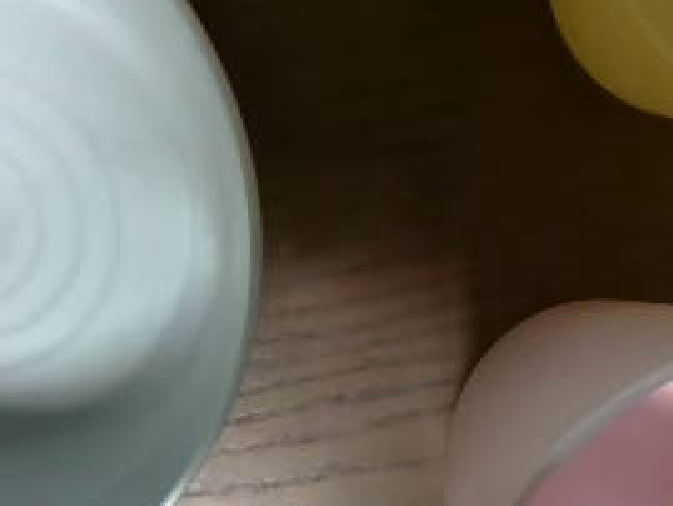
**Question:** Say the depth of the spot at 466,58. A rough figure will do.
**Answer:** 16 cm.

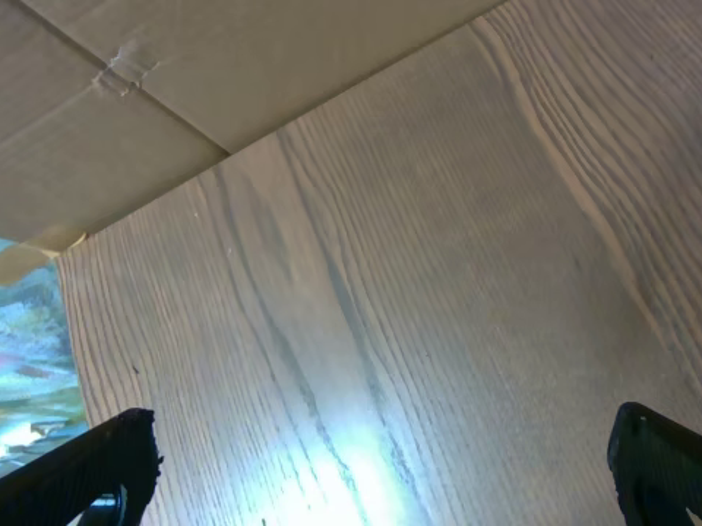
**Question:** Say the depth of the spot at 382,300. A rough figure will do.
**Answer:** 36 cm.

